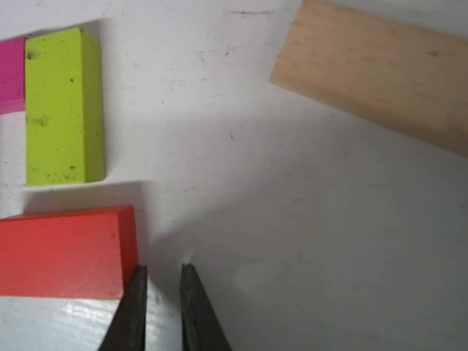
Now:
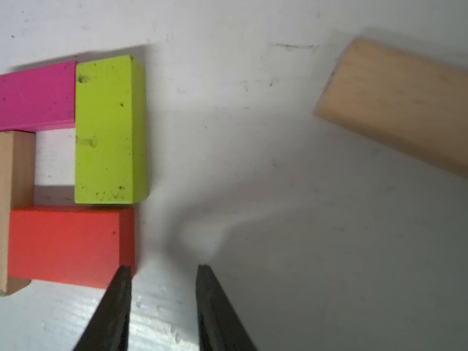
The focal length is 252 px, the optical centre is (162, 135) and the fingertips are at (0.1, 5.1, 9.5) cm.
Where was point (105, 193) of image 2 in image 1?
[56, 174]
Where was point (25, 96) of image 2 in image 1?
out of view
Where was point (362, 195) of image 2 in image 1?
[319, 164]
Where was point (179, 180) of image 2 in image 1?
[136, 159]
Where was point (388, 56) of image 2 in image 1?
[337, 13]
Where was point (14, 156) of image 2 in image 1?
out of view
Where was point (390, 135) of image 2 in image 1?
[341, 96]
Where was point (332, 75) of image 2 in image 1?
[286, 39]
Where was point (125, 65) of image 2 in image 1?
[75, 38]
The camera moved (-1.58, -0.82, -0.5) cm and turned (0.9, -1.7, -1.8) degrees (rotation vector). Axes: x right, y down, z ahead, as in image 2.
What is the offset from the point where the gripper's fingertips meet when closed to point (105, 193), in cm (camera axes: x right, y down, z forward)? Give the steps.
In image 1: (56, 174)
Lens distortion: small
With the camera's turn undone = (56, 174) rotated by (-0.9, 1.7, 1.8) degrees = (63, 174)
Shift in x = 63 - 105 = -42 px
Pixels from centre = 63 - 162 = -99 px
Depth = (focal length * move right - pixels from centre * move ahead) / shift = (252 * (-1.58) - (-99) * (-0.5)) / (-42) = (-398.16 - 49.5) / (-42) = -447.66 / (-42) = 10.7 cm
Right of the camera ≈ -2.4 cm
Down from the camera ≈ 2.3 cm
From the fingertips = (right, down, depth) - fingertips = (-2.4, 2.3, 10.7) - (0.1, 5.1, 9.5) = (-2.5, -2.8, 1.2) cm
Between the fingers? no
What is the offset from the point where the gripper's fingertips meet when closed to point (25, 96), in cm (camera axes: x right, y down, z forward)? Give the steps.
In image 1: out of view, so can't triangulate
Depth ≈ 12.8 cm
Right of the camera = (x - centre x) * depth / focal length = (25 - 162) * 12.8 / 252 = -7.0 cm
Down from the camera = (y - centre y) * depth / focal length = (96 - 135) * 12.8 / 252 = -2.0 cm
From the fingertips = (right, down, depth) - fingertips = (-7.0, -2.0, 12.8) - (0.1, 5.1, 9.5) = (-7.1, -7.1, 3.3) cm
Between the fingers? no
